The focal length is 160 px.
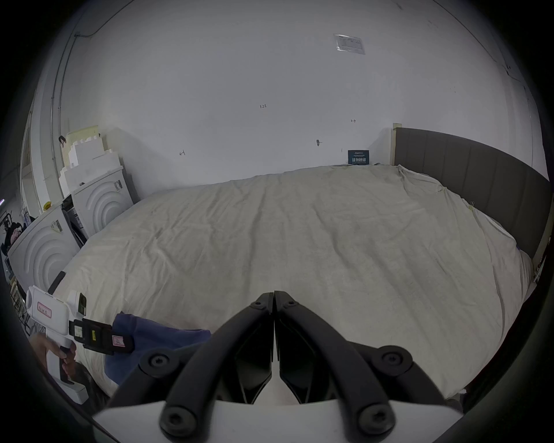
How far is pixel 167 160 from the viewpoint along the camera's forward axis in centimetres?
104.6

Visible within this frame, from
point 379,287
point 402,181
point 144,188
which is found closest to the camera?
point 379,287

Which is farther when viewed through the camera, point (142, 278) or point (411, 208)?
point (411, 208)

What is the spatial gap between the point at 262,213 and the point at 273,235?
13.9cm

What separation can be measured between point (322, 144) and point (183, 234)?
1.004m

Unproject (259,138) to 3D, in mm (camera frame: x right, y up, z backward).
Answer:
(-117, 560, -1005)

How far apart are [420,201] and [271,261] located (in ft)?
2.011

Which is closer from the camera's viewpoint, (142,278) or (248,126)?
(142,278)

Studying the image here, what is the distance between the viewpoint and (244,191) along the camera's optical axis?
0.776 m

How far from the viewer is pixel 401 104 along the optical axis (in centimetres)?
80.7

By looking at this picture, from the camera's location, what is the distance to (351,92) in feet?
2.691

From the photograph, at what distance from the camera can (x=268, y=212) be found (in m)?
0.553

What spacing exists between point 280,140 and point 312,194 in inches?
23.00

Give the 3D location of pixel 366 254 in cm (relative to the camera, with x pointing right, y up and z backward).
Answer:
(19.9, -7.3, -33.0)

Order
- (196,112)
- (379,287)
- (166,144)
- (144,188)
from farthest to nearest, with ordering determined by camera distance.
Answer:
(144,188)
(166,144)
(196,112)
(379,287)

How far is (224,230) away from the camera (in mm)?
483

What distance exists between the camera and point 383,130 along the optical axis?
0.942 metres

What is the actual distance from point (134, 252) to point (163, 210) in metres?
0.357

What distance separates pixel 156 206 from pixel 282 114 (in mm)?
968

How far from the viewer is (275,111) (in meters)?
0.916

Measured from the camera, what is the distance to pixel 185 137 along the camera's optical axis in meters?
0.971

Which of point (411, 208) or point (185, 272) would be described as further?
point (411, 208)

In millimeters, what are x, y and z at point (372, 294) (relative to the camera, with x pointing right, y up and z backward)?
(173, -132, -248)
